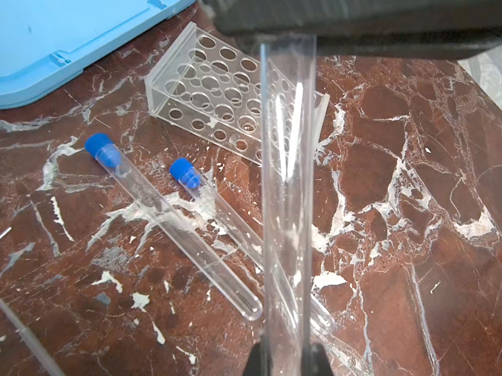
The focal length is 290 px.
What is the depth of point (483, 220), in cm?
31.6
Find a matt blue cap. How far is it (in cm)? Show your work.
Pixel: (182, 170)
Endpoints: (174, 161), (198, 186)
Span in pixels = √((198 - 174)² + (186 - 161)²) = 35 px
Physical span ≈ 2.4 cm
Depth = focal length × physical span / span in pixels = 290 × 2.4 / 35 = 19.9 cm
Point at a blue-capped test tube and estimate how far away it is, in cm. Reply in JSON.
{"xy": [100, 147], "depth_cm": 20.0}
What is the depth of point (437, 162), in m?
0.330
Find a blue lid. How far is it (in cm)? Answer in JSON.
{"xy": [1, 20], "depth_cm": 21.6}
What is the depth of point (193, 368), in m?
0.173
